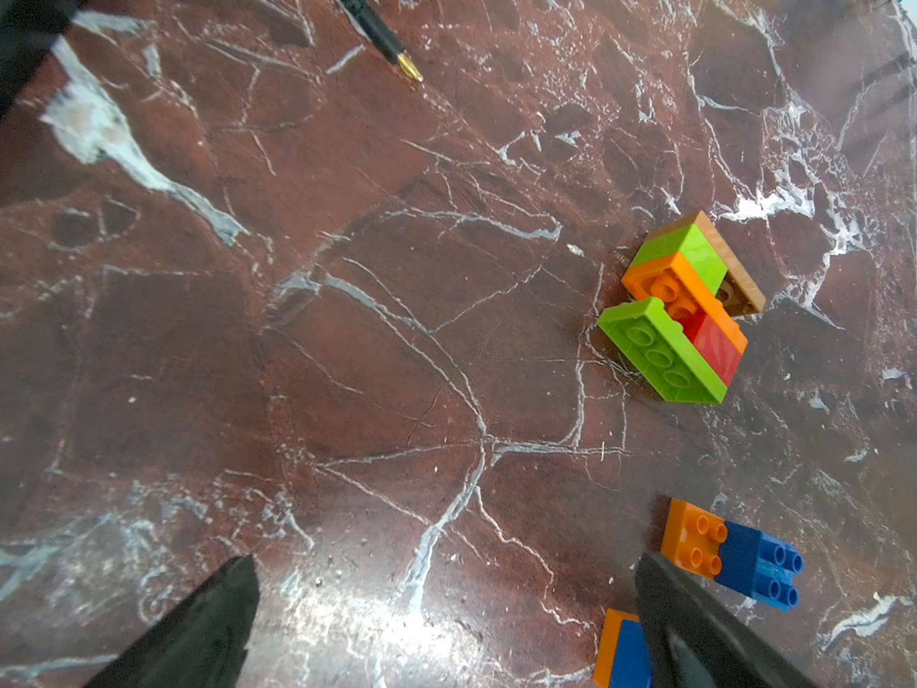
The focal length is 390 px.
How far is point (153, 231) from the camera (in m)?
0.135
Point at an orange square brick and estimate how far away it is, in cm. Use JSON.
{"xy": [697, 529], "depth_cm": 20.7}
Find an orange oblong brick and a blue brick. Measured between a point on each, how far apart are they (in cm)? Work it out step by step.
Orange oblong brick: pixel (665, 279), depth: about 20.2 cm
Blue brick: pixel (763, 563), depth: about 20.3 cm
Difference across the image: about 14.7 cm
Depth difference = 20.3 - 20.2 = 0.1 cm
Total distance = sqrt(difference across the image^2 + depth difference^2) = sqrt(14.7^2 + 0.1^2) = 14.7 cm
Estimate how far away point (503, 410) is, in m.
0.183
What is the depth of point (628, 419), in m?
0.212
